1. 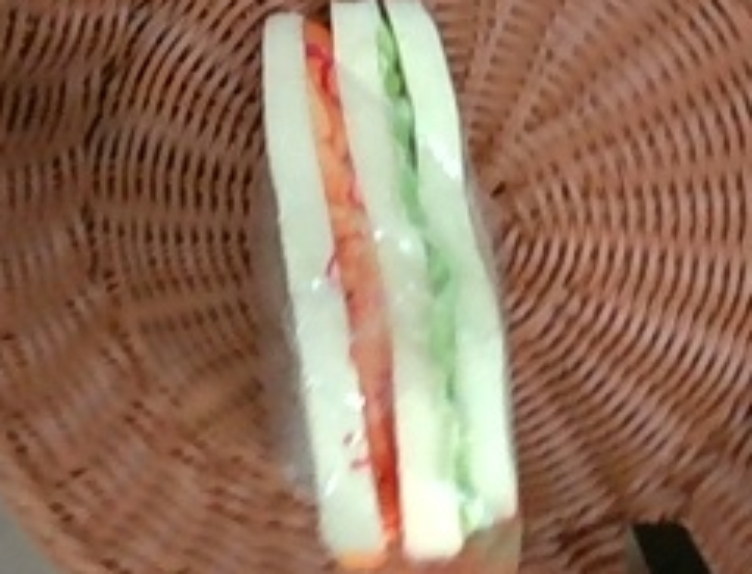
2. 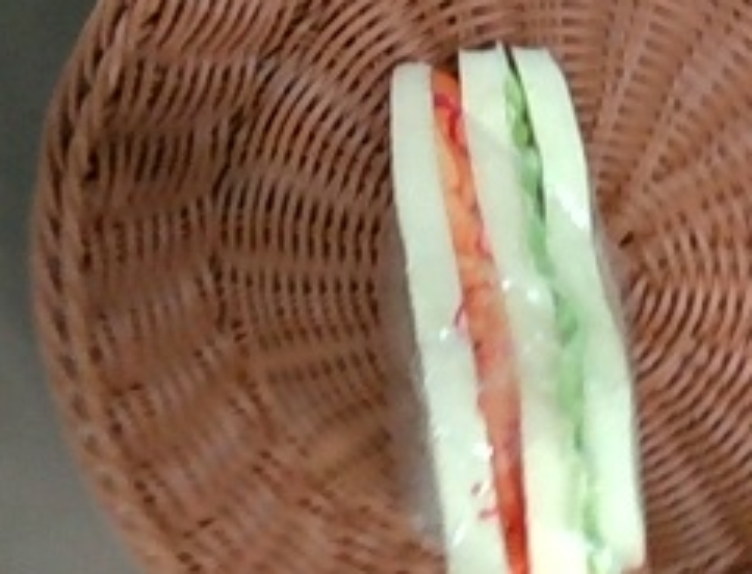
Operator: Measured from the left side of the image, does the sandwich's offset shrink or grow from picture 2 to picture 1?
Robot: shrink
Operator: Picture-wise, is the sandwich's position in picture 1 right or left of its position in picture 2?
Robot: left
